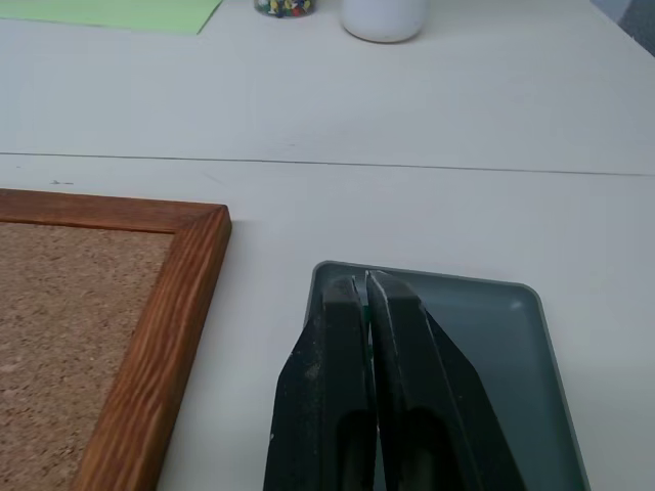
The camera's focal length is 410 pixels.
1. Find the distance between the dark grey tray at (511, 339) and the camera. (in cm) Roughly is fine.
Somewhere near 16cm.
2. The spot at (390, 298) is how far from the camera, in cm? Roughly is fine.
About 8cm from the camera.
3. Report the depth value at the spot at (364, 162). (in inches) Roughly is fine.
That's 9in.
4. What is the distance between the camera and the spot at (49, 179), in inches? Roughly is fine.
Its depth is about 8in.
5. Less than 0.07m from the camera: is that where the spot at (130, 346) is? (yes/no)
No.
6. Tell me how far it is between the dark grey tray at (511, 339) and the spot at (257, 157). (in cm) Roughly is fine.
My estimate is 16cm.
